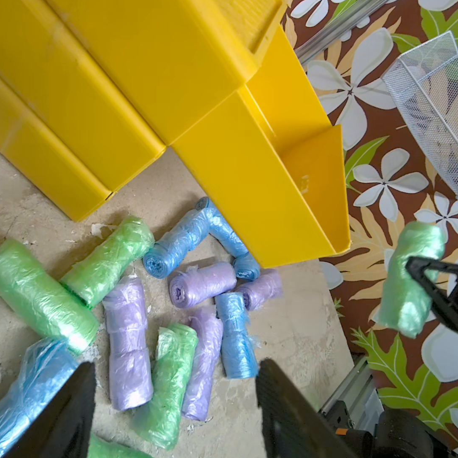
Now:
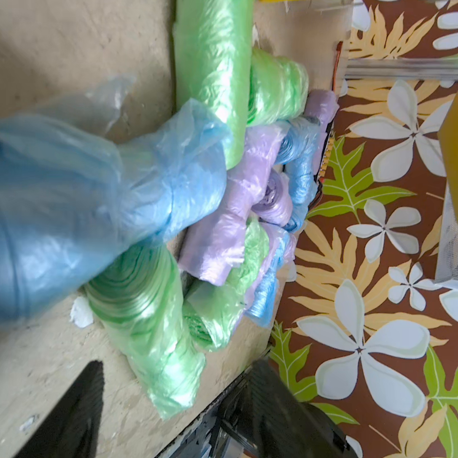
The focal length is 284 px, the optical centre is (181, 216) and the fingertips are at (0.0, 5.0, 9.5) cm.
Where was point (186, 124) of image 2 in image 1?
[23, 370]
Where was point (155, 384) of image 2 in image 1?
out of view
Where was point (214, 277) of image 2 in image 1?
[137, 400]
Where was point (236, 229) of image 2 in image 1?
[132, 362]
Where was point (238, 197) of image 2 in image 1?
[124, 339]
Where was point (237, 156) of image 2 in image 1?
[92, 329]
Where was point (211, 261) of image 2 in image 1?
[123, 396]
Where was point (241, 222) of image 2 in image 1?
[134, 354]
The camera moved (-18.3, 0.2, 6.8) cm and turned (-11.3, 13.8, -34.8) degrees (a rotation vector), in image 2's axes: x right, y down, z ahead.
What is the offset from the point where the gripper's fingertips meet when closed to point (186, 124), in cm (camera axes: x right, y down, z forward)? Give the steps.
In image 1: (23, 370)
Lens distortion: small
Without the rotation = (23, 370) rotated by (11.3, -13.8, 34.8) degrees = (-125, 178)
Shift in x = -125 - 186 = -311 px
Pixels from centre = -125 - 181 = -306 px
Depth = (focal length * move right - pixels from centre * move ahead) / shift = (284 * (-18.3) - (-306) * 6.8) / (-311) = (-5197.2 - (-2080.8)) / (-311) = -3116.4 / (-311) = 10.0 cm
Right of the camera ~ 0.2 cm
Down from the camera ~ -3.0 cm
Offset = (right, down, depth) - fingertips = (0.2, -3.0, 10.0) - (0.0, 5.0, 9.5) = (0.2, -8.0, 0.5) cm
Would closing now pinch that exact spot? no
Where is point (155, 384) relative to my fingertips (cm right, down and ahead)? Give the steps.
In image 1: out of view, so can't triangulate
Depth ~ 14.3 cm
Right of the camera ~ -1.3 cm
Down from the camera ~ 7.9 cm
Offset = (right, down, depth) - fingertips = (-1.3, 7.9, 14.3) - (0.0, 5.0, 9.5) = (-1.3, 2.9, 4.8) cm
Would closing now pinch that exact spot? no
